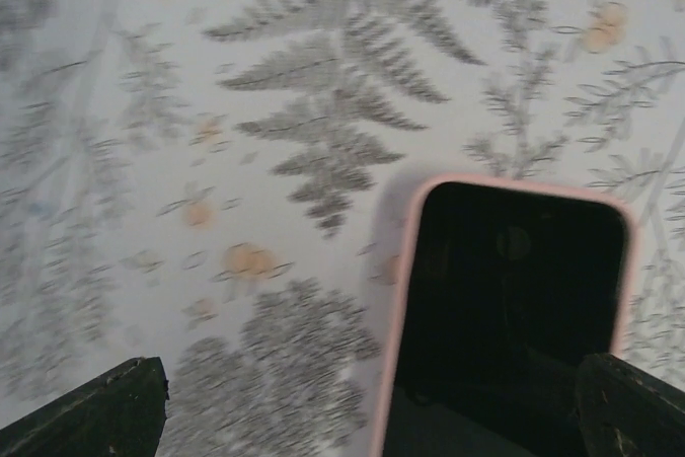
(1) L/R offset to the pink case seen at (539, 187) from the tips? Tell me briefly.
Solution: Just about 5.7 cm to the right.
(2) how far do the fingers have to go forward to get to the pink case seen at (539, 187)
Answer in a sentence.
Solution: That'd be 6.6 cm.
(3) Gripper needs to go left or right to reach the phone seen at (512, 304)? Answer in a sentence.
Solution: That's right.
